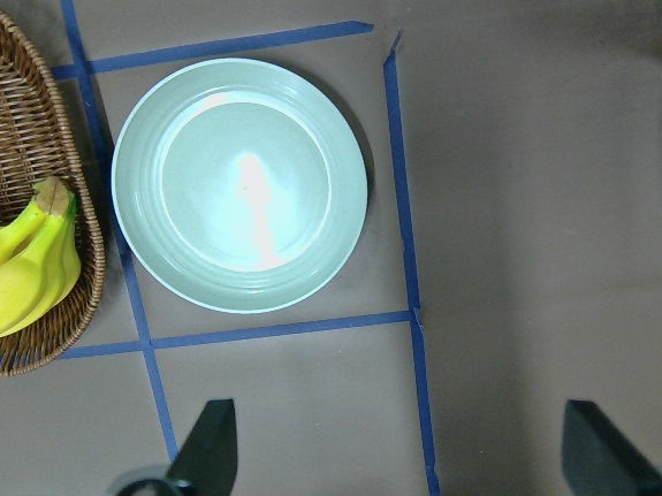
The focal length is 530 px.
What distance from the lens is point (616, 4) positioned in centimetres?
38.7

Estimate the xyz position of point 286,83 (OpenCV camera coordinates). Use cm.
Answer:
(-3.4, -12.4, 39.9)

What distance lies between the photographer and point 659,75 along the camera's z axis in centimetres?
39.8

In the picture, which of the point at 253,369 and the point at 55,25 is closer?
the point at 55,25

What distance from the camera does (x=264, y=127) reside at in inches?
16.33

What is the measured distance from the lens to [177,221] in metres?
0.43

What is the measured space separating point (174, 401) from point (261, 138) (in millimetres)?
249

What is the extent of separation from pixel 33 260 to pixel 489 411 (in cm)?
38.8

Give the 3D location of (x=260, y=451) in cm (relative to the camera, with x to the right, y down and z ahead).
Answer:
(-6.4, 18.8, 49.6)

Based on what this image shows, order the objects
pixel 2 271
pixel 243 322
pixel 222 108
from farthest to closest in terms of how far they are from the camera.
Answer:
1. pixel 243 322
2. pixel 222 108
3. pixel 2 271

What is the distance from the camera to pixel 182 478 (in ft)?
0.38

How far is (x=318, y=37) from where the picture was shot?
40.0cm

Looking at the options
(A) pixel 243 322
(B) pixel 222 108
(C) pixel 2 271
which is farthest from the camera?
(A) pixel 243 322

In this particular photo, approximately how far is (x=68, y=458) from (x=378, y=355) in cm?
30.6

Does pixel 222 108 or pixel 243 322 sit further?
pixel 243 322

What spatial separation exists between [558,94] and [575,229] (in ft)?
0.36

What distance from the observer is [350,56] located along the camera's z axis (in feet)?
1.32

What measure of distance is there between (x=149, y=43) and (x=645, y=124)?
389mm

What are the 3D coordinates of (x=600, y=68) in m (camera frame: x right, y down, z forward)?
(0.206, -0.138, 0.399)

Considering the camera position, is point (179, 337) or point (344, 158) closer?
point (344, 158)

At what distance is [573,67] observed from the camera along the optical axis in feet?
1.31

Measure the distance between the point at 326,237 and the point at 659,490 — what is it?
13.26 inches

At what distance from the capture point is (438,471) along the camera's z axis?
495 millimetres
